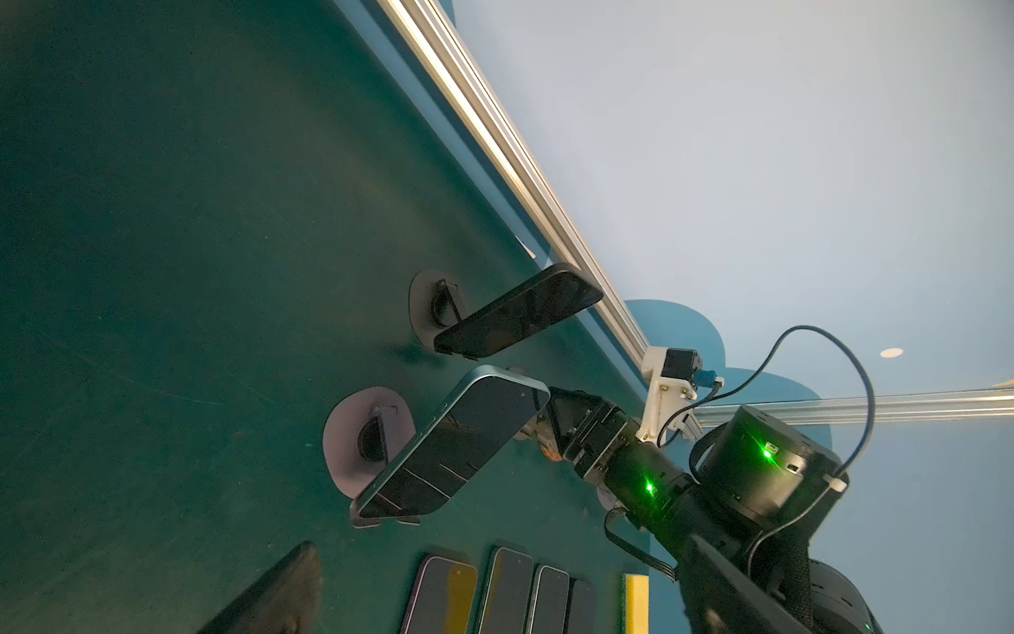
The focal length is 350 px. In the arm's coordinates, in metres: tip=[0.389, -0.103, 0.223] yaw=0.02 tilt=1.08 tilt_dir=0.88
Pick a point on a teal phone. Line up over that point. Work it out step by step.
Teal phone: pixel (494, 401)
Spot straight below the gripper: (237, 501)
Gap right in the image ≈ 0.082 m
Gap up in the image ≈ 0.052 m
Image right, in the arm's axes = (cos(yaw), sin(yaw)) = (cos(0.02), sin(0.02)) = (1.000, 0.020)
Image up, in the arm's axes = (-sin(yaw), cos(yaw)) = (-0.020, 1.000)
Move = gap right × image right + gap up × image up = 0.082 × (1.000, 0.020) + 0.052 × (-0.020, 1.000) = (0.081, 0.054) m
Target = tip + move = (0.389, -0.103) + (0.081, 0.054) = (0.470, -0.049) m
Length of the move = √(0.081² + 0.054²) = 0.097 m
Lined up before moving (within 0.02 m)? 0.097 ≥ 0.02, so no
